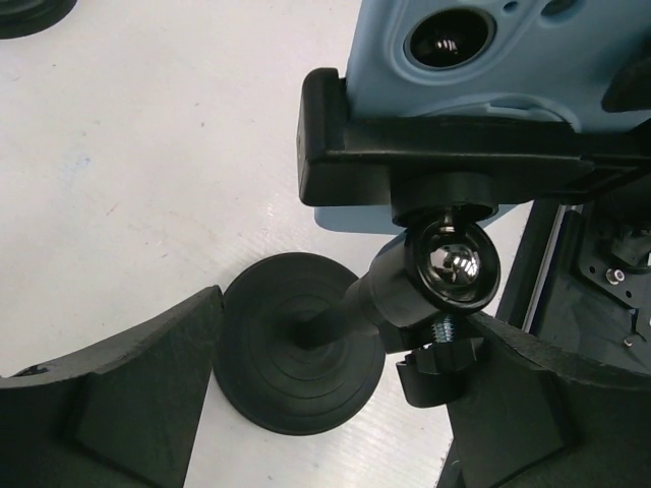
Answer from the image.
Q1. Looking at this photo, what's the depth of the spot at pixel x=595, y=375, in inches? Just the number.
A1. 2.7

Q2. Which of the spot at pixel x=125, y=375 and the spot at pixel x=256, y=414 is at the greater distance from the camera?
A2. spot at pixel x=256, y=414

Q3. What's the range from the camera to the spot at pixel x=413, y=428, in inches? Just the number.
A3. 10.4

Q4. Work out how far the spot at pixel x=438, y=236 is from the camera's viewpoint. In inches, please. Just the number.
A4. 3.9

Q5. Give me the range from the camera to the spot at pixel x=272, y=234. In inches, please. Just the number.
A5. 10.7

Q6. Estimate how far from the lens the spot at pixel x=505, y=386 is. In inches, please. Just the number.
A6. 3.3

